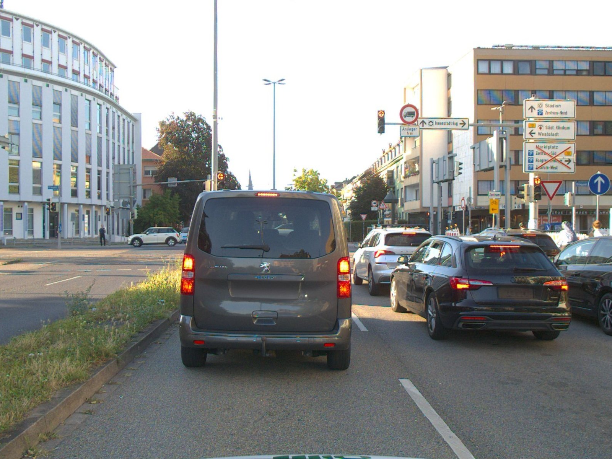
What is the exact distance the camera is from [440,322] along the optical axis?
848cm

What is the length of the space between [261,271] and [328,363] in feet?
4.03

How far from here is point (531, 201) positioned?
6137cm

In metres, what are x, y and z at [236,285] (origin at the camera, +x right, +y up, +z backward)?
(-0.71, -0.54, -6.28)

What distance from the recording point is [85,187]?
220 ft

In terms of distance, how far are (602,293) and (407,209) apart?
210 ft

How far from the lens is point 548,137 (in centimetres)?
2339

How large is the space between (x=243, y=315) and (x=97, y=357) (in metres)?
1.57

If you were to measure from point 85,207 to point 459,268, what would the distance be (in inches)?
2639

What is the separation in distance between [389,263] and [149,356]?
7539 mm

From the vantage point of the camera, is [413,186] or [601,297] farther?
[413,186]

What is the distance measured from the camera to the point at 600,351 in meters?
8.14

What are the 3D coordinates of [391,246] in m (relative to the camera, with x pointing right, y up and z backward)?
(1.94, -0.37, -14.02)

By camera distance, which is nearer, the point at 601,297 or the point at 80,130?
the point at 601,297

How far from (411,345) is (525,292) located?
160cm

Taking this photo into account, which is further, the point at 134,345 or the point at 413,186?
the point at 413,186

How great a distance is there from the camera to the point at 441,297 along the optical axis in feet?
28.0

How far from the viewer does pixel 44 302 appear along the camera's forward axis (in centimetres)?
1251

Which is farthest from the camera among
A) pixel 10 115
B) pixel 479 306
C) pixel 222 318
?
pixel 10 115

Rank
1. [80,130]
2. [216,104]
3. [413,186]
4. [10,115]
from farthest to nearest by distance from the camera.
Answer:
[413,186] > [80,130] > [10,115] > [216,104]

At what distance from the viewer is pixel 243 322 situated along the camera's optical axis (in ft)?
20.4

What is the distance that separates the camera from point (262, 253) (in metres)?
6.25

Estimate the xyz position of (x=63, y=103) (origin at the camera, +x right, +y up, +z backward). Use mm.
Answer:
(-25346, 12507, -63740)
